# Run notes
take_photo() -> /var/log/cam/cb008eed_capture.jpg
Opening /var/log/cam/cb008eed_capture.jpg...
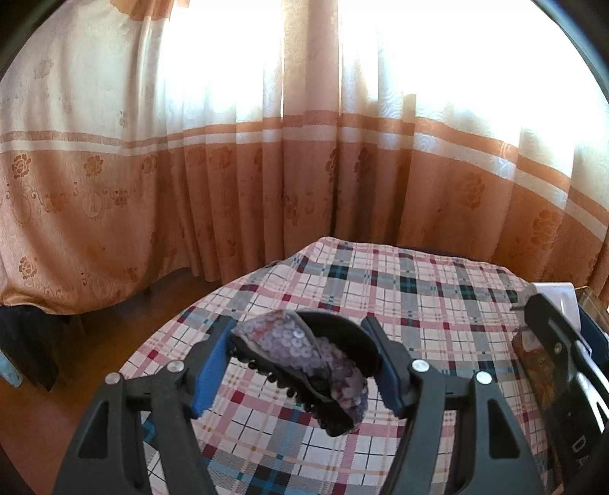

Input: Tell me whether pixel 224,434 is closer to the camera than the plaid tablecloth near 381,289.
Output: Yes.
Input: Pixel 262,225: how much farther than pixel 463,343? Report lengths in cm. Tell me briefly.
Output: Around 51.9 cm, I think.
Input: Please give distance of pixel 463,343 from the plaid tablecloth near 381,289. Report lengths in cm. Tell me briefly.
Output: Around 10.7 cm, point to point.
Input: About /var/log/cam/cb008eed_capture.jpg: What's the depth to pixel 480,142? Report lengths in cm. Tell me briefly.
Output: Its depth is about 29.9 cm.
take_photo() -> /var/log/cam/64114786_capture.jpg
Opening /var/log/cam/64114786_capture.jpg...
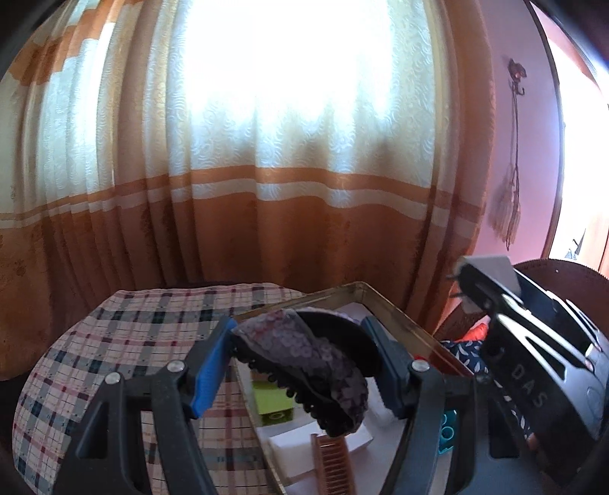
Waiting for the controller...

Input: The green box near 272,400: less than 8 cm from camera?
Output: No.
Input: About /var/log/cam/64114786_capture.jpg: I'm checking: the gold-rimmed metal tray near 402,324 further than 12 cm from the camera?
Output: Yes.
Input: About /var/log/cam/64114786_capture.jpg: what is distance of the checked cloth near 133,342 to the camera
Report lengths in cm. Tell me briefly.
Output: About 26.6 cm.
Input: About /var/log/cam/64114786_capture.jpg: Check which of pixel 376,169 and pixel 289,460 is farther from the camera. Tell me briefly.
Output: Pixel 376,169, it's more distant.
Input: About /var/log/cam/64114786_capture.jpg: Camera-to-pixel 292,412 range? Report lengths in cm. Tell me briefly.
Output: Roughly 18.4 cm from the viewpoint.
